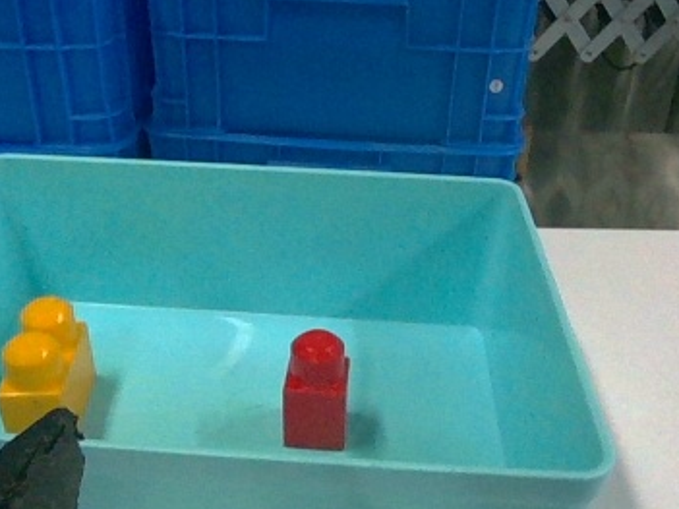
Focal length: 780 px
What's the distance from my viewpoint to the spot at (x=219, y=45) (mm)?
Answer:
599
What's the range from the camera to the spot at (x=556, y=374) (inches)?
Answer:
12.4
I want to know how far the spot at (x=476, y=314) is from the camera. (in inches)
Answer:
18.7
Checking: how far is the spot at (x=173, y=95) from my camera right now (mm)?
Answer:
621
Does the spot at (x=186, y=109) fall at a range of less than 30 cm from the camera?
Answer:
No.
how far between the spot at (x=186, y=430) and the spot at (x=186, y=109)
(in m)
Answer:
0.316
